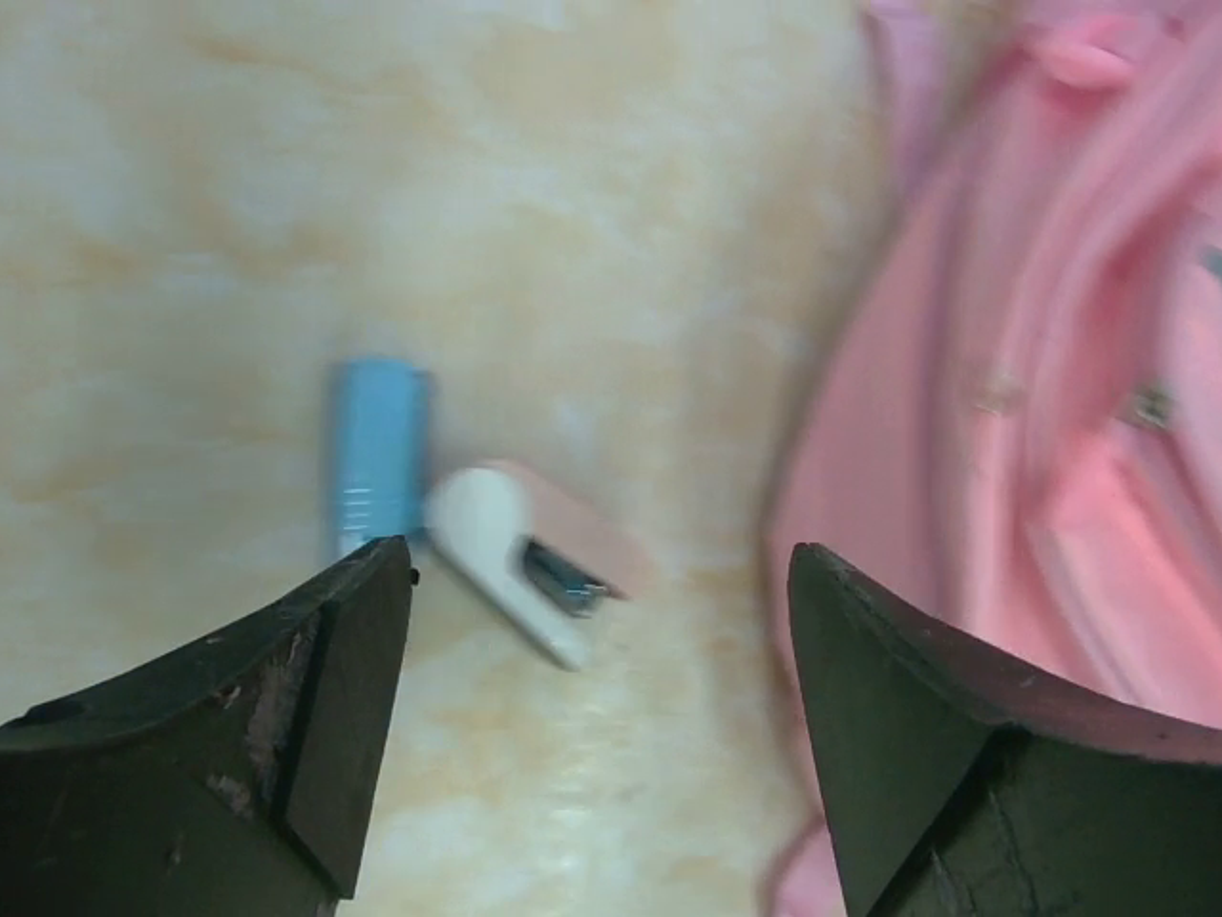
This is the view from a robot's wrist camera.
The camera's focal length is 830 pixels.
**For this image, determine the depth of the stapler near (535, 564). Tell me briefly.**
The camera is 229 mm from the stapler near (535, 564).

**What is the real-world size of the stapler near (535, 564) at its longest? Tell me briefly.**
It measures roughly 56 mm.

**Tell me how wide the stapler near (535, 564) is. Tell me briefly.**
About 36 mm across.

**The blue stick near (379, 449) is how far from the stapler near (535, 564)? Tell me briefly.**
Just about 53 mm.

